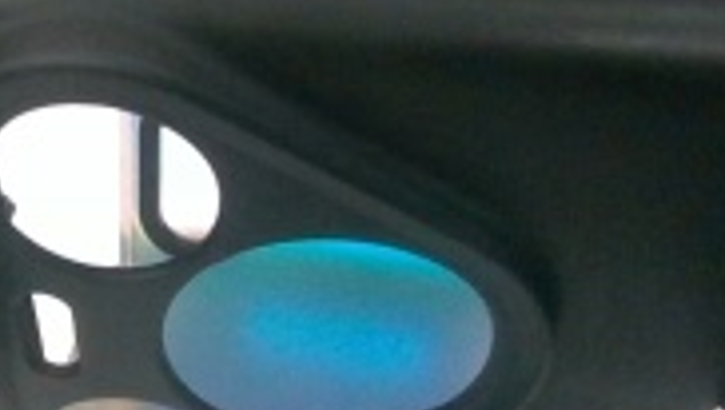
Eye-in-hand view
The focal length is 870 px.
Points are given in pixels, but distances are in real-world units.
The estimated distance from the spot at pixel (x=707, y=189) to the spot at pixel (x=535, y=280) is 0.6 in.
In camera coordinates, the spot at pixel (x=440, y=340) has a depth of 3.0 in.
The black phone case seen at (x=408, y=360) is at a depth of 3.1 in.
